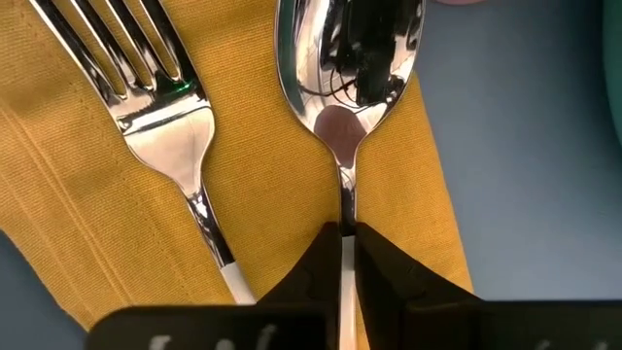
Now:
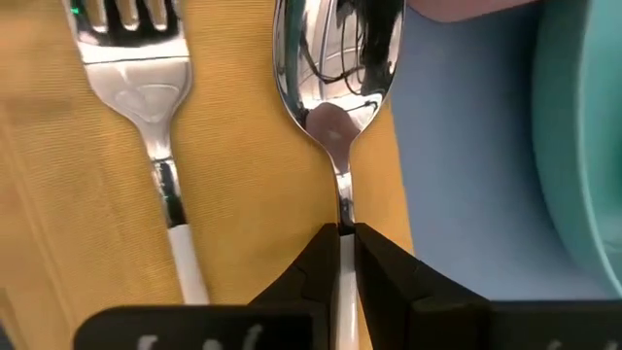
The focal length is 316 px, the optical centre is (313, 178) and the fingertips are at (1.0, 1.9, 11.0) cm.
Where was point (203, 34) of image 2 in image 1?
[218, 76]
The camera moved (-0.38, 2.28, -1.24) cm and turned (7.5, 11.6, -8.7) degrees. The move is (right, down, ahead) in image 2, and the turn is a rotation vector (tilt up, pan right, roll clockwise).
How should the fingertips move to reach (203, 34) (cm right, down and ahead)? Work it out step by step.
Match in image 1: (218, 76)
Lens distortion: small
With the camera's turn undone = (218, 76) rotated by (-7.5, -11.6, 8.7) degrees = (163, 95)
Disparity in y = 95 - 34 = 61 px
Pixels from centre = 95 - 178 = -83 px
Depth = (focal length · move down - pixels from centre · move ahead) / disparity = (316 · 2.28 - (-83) · (-1.24)) / 61 = (720.48 - 102.92) / 61 = 617.56 / 61 = 10.1 cm
Right of the camera = (x - centre x) · depth / focal length = (203 - 313) · 10.1 / 316 = -3.5 cm
Down from the camera = (y - centre y) · depth / focal length = (34 - 178) · 10.1 / 316 = -4.6 cm
Offset = (right, down, depth) - fingertips = (-3.5, -4.6, 10.1) - (1.0, 1.9, 11.0) = (-4.5, -6.5, -0.9) cm
Between the fingers? no
